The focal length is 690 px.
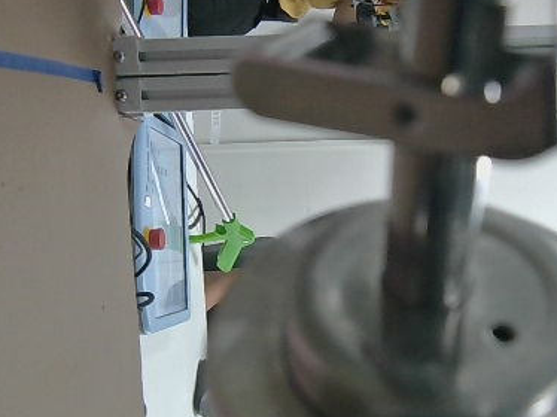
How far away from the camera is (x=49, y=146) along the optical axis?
1.595ft

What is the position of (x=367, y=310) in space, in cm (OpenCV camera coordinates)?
(1.9, 2.2, 14.4)

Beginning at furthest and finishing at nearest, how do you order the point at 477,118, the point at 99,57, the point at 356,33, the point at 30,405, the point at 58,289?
the point at 99,57 > the point at 58,289 > the point at 30,405 > the point at 356,33 > the point at 477,118

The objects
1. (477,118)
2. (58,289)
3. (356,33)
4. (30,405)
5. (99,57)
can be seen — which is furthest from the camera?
(99,57)

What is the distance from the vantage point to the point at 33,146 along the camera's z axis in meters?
0.47

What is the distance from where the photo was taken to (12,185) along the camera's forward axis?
43.4cm

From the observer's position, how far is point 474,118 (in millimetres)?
117

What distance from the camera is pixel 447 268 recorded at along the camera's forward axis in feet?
0.45

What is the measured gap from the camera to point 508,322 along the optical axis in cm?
14.0

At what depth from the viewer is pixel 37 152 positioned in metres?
0.47

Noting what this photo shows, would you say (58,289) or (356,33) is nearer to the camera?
(356,33)

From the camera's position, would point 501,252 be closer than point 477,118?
No

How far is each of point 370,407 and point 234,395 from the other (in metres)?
0.03

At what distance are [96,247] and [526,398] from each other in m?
0.48

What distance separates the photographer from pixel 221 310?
15.9 cm

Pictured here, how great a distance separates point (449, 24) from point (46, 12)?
0.43 meters

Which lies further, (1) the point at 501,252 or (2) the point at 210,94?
(2) the point at 210,94

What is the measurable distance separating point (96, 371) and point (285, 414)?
1.473 ft

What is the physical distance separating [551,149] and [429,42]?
0.092ft

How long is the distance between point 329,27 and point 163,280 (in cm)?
86.9

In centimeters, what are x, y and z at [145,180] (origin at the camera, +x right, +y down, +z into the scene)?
(-17.4, -3.6, 92.1)

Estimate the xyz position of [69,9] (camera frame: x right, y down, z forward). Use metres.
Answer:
(-0.154, -0.147, 0.524)

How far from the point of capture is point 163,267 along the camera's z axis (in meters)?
0.98
